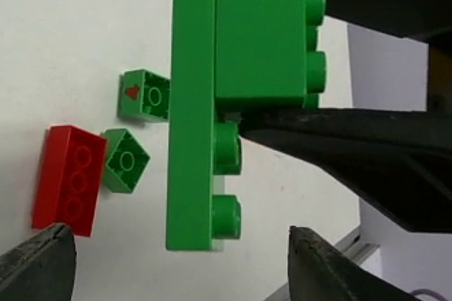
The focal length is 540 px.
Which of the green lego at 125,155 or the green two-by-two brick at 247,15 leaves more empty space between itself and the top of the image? the green lego
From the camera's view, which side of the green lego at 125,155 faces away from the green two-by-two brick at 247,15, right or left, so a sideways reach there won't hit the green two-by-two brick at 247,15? left
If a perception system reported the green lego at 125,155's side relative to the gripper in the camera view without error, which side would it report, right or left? left
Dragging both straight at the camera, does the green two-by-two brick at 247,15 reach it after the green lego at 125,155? no
